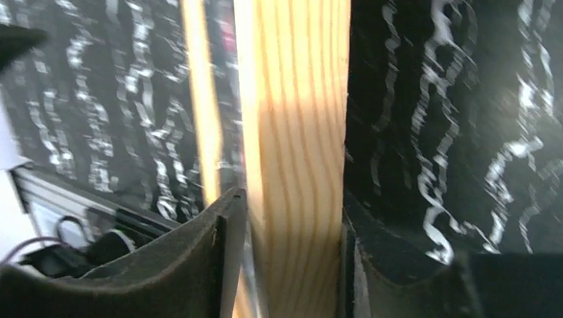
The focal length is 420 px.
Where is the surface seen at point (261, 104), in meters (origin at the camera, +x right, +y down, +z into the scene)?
(-0.005, -0.013, 0.096)

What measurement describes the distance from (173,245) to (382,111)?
26.6 centimetres

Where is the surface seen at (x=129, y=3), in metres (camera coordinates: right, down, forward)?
(-0.160, -0.165, 0.443)

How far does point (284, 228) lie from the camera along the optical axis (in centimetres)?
11.0

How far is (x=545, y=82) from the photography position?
257 millimetres

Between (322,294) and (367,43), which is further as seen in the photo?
(367,43)

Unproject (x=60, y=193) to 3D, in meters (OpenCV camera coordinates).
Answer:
(-0.376, 0.059, 0.732)

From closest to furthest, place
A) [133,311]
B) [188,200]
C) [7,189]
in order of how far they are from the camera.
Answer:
1. [133,311]
2. [188,200]
3. [7,189]

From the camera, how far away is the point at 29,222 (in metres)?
0.851

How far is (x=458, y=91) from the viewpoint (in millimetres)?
290

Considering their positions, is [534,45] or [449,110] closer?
[534,45]

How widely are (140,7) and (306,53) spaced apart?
39.7cm

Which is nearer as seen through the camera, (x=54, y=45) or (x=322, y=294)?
(x=322, y=294)

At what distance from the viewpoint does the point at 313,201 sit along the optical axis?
110 millimetres

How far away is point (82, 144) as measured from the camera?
62.0 centimetres

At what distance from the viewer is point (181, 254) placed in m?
0.085

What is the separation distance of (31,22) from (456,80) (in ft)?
1.799

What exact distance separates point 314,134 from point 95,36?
18.77 inches

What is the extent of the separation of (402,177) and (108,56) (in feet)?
1.212

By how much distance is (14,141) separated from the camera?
2.453 feet

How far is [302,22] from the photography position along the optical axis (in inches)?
3.62

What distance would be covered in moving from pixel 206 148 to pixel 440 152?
0.253 m

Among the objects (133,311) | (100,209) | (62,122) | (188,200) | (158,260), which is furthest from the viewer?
(100,209)
